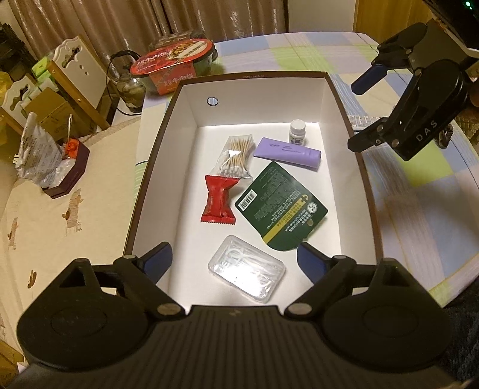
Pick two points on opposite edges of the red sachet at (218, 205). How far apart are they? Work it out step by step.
Physical size ≈ 6.6 cm
Edge pixels: (217, 222), (222, 176)
Size in the image = √((222 - 217)² + (222 - 176)²) = 46 px
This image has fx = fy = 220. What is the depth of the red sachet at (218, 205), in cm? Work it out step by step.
Depth = focal length × physical size / size in the image = 220 × 6.6 / 46 = 31.6 cm
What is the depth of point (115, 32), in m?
1.069
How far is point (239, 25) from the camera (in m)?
1.264
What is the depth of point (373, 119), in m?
0.363
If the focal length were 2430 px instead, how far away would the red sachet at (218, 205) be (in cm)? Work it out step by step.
Depth = focal length × physical size / size in the image = 2430 × 6.6 / 46 = 348.7 cm
